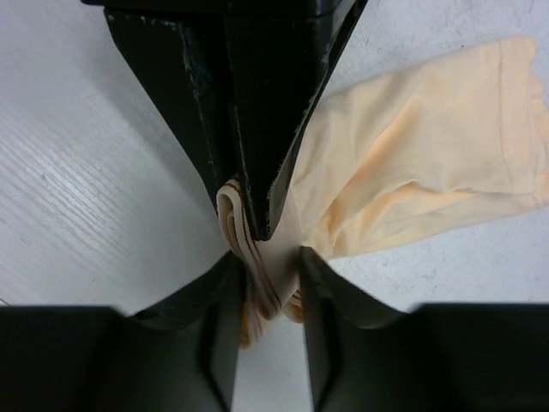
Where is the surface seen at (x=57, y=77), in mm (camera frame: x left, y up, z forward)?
(92, 54, 143)

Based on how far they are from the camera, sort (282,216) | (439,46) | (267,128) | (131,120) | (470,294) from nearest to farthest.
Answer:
1. (267,128)
2. (282,216)
3. (131,120)
4. (439,46)
5. (470,294)

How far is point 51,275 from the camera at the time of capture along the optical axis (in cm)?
15.3

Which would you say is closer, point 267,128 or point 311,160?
point 267,128

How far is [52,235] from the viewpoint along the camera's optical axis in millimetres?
151

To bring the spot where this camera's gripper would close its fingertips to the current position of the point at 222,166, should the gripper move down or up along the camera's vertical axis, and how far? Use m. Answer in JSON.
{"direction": "up", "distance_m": 0.031}

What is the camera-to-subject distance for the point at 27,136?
0.142 metres

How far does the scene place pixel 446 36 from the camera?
0.646ft

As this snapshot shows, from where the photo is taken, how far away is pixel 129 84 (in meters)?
0.151

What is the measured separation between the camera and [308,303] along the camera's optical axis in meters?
0.104

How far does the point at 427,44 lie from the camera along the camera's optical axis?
7.63 inches

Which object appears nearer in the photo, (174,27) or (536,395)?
(536,395)

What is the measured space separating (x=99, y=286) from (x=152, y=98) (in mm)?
109

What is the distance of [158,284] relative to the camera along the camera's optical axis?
0.168m

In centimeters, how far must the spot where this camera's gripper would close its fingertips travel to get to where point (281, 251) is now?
1.4

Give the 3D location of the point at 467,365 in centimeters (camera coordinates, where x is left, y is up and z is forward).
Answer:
(-1.7, -1.4, 3.0)

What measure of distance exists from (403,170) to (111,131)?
0.492ft

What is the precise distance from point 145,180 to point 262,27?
0.113m

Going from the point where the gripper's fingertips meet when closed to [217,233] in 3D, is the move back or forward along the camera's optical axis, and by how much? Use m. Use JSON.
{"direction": "forward", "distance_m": 0.024}

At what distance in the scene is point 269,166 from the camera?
93 millimetres

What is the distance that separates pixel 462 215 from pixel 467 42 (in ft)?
0.352

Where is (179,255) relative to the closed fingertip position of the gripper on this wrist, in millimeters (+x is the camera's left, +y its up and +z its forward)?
(44, -7, 20)

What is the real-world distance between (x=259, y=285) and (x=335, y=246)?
2.60 inches

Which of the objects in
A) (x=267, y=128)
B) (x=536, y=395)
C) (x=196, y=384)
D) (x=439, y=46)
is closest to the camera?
(x=536, y=395)

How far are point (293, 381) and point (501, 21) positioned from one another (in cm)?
25.4

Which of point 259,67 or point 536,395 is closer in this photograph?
point 536,395

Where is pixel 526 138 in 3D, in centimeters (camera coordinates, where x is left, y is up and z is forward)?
(-17.3, 4.5, 22.8)
